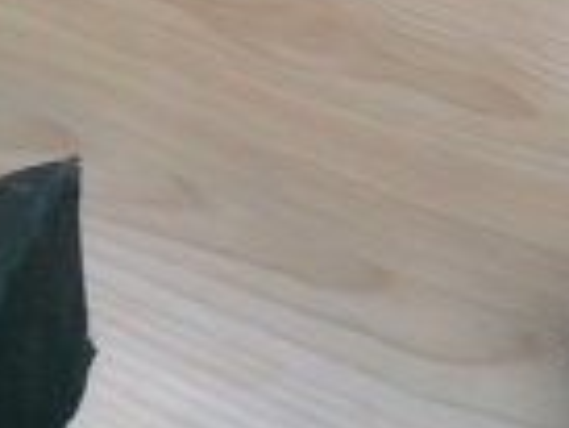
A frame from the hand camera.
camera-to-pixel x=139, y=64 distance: 23.4 cm
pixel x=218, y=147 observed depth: 21.8 cm
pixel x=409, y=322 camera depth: 19.1 cm
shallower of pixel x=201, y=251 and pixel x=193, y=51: pixel x=201, y=251
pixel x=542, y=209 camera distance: 20.4 cm
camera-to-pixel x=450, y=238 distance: 20.1 cm
